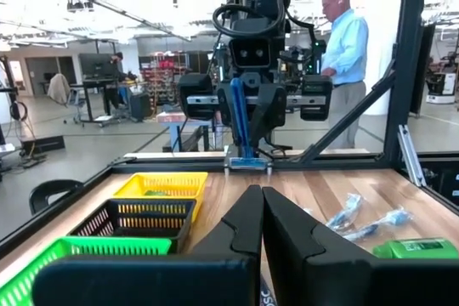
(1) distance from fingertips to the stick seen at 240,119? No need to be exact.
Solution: 17 cm.
